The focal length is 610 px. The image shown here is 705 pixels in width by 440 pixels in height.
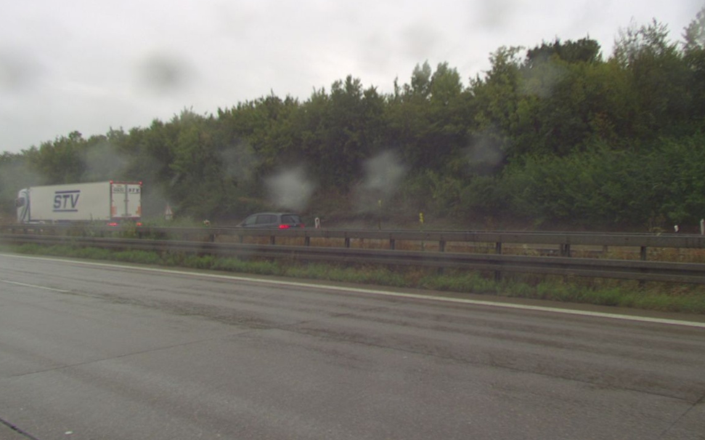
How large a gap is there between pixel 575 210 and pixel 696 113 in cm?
865

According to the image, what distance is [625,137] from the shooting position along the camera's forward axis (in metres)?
37.6

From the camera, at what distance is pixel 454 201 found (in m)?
42.7

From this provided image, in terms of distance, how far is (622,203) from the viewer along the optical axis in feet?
111

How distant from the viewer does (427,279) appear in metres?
12.4

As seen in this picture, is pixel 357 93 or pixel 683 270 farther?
pixel 357 93

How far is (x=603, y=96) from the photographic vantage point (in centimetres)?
3890

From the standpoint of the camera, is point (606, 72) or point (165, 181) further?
point (165, 181)

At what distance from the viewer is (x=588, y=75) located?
37.5 metres

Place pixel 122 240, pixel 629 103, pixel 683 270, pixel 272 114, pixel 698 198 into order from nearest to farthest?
pixel 683 270 < pixel 122 240 < pixel 698 198 < pixel 629 103 < pixel 272 114

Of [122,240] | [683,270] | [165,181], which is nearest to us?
[683,270]

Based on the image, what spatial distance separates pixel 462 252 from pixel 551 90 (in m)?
28.6

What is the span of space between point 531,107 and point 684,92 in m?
8.75

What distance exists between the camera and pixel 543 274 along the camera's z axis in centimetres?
1202

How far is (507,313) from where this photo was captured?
37.8 feet

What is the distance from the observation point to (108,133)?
78.5m

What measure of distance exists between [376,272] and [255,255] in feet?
13.8

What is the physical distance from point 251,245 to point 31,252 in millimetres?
12324

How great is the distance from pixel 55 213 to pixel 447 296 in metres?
46.9

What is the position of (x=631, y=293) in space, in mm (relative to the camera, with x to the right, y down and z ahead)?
(4507, 1147, 10007)

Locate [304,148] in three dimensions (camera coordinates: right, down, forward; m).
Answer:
(-4.28, -6.12, 53.83)

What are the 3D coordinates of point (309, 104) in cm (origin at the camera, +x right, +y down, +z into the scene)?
(-417, -1062, 5810)

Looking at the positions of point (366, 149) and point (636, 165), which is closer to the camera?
point (636, 165)
